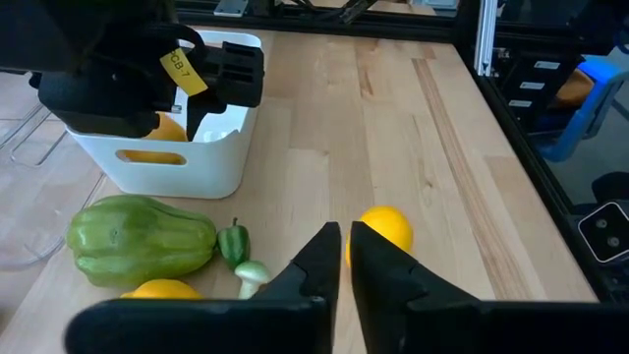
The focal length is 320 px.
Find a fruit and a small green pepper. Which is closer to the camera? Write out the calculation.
Fruit: pixel (141, 241), depth ≈ 22.5 cm
Small green pepper: pixel (234, 246), depth ≈ 25.7 cm
Depths: 22.5 < 25.7
Answer: fruit
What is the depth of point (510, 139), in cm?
41.1
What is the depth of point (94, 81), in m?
0.171
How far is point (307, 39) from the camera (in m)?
0.552
